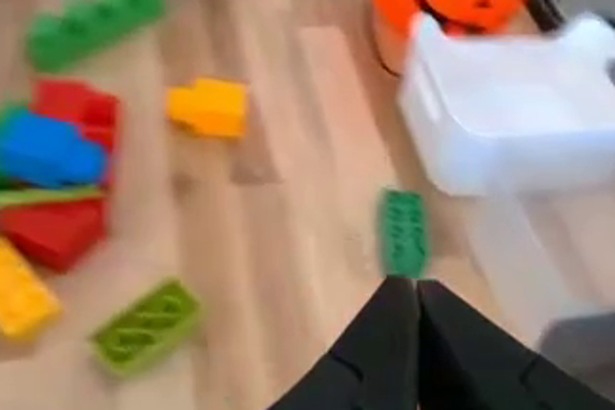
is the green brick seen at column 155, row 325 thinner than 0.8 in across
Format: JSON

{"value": false}

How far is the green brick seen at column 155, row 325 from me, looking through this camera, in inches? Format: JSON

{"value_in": 14.7}

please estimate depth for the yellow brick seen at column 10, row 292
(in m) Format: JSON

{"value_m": 0.365}

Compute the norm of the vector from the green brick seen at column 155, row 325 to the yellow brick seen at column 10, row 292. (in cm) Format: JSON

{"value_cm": 8.7}

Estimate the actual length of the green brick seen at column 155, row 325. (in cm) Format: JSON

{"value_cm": 6.5}

